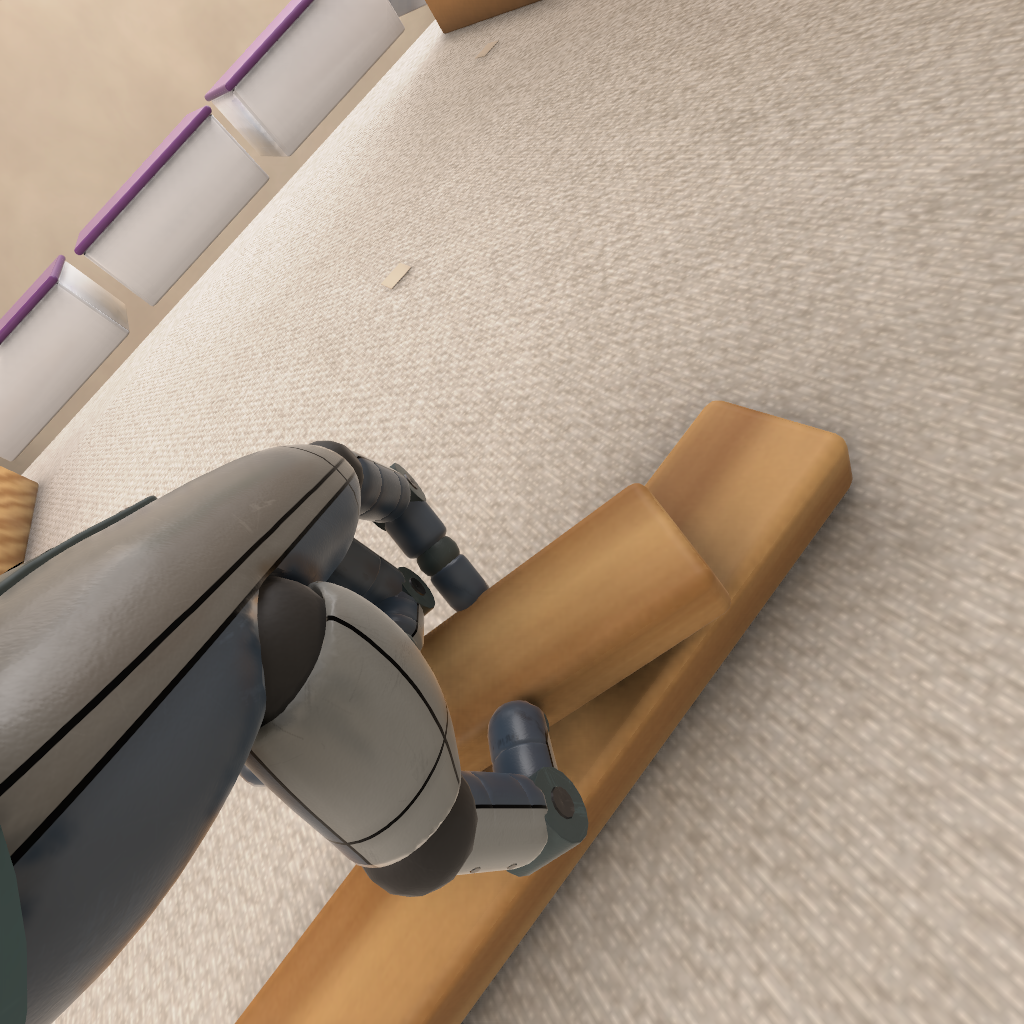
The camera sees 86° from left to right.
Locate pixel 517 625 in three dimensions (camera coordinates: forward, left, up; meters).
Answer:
(0.157, -0.002, -0.033)

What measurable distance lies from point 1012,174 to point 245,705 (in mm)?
301

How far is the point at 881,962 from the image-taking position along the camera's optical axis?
0.126 m

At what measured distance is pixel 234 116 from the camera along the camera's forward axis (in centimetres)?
105.3

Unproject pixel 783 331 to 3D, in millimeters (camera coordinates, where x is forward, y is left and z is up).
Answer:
(227, -112, 75)

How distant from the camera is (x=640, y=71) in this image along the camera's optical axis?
413 millimetres

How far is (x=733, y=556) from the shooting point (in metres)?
0.162

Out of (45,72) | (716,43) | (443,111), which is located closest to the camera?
(716,43)

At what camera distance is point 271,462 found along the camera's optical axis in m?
0.103

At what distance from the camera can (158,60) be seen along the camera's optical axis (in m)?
1.816

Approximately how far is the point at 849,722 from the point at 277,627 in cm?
15.2

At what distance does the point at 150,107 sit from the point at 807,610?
2.558m

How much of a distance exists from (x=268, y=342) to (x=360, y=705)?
22.60 inches

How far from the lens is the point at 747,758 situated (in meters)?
0.160

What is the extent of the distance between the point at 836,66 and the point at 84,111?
7.893ft

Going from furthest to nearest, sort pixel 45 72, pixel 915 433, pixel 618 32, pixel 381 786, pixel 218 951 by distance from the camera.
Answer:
pixel 45 72, pixel 618 32, pixel 218 951, pixel 915 433, pixel 381 786

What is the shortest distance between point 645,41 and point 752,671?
0.498 metres

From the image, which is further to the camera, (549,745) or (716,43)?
(716,43)

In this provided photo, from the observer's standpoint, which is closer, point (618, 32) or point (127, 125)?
point (618, 32)

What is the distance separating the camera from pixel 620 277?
303 mm

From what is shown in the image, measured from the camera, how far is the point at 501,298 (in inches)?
14.16

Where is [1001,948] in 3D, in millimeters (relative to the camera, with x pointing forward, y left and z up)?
(118, -105, -94)

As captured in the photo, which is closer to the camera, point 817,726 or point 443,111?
point 817,726
